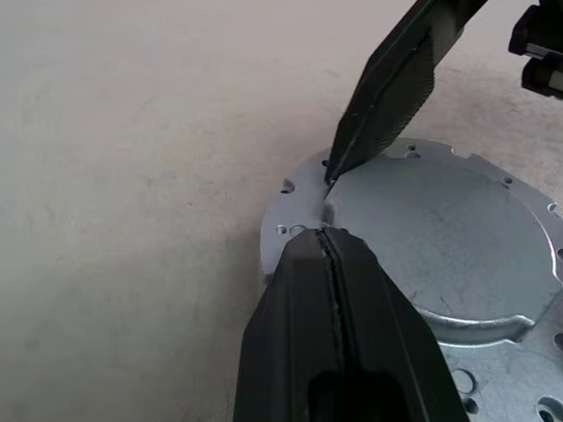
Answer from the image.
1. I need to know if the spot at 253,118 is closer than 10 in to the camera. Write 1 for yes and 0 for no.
1
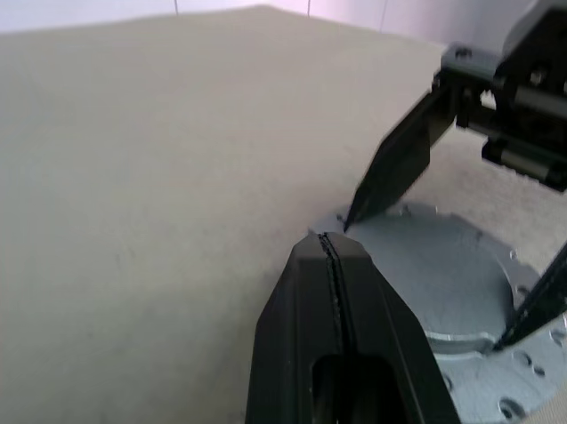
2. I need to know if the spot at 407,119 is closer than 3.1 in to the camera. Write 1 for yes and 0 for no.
0
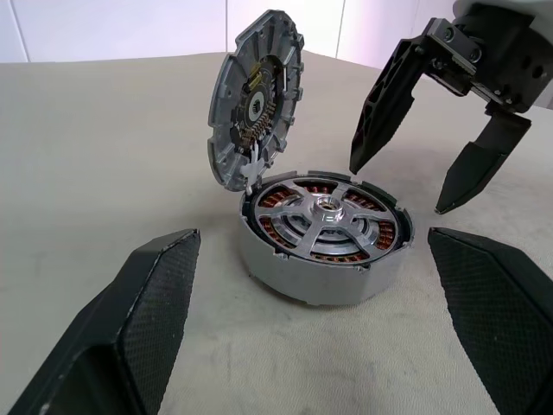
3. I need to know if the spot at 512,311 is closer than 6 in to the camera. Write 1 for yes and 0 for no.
1
